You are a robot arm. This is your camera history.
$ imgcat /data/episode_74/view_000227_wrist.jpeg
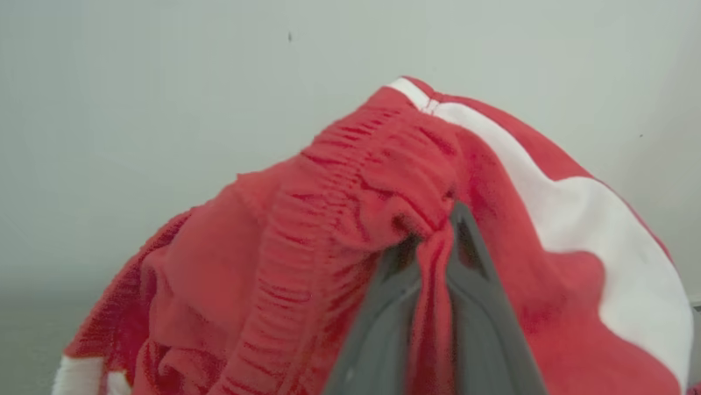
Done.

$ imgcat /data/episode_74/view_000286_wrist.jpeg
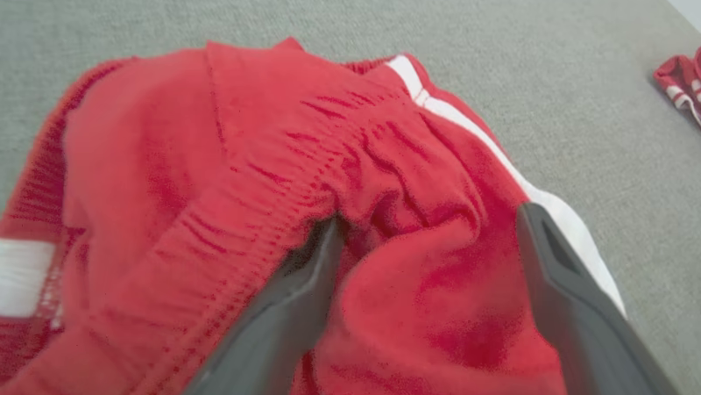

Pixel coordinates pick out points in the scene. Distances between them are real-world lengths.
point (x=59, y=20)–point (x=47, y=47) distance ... 2 cm
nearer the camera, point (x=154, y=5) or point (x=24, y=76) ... point (x=24, y=76)
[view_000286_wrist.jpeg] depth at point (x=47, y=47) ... 19 cm
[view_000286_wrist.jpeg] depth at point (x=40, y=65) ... 19 cm
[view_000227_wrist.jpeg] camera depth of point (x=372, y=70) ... 48 cm
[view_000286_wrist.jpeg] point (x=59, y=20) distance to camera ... 21 cm
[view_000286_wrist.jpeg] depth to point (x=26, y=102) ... 17 cm
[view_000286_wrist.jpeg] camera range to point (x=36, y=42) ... 19 cm
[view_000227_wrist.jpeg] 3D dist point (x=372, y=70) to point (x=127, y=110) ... 25 cm
